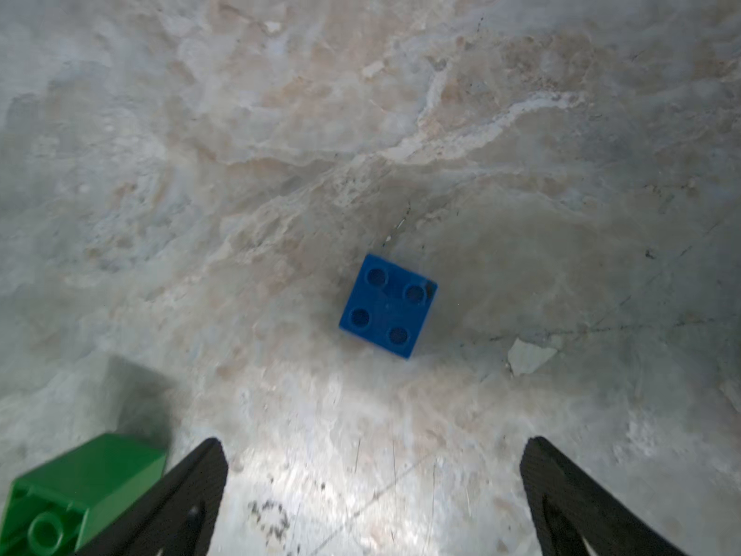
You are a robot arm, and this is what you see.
<question>Would the left-right distance between the small green lego brick at (x=67, y=498) and the blue brick at (x=391, y=298) start shrinking if the small green lego brick at (x=67, y=498) rolled toward the left of the picture?
A. no
B. yes</question>
<answer>A.</answer>
<question>If the picture were reflected across its vertical centre line, is the blue brick at (x=391, y=298) then to the right or left of the small green lego brick at (x=67, y=498)?
A. right
B. left</question>
<answer>B.</answer>
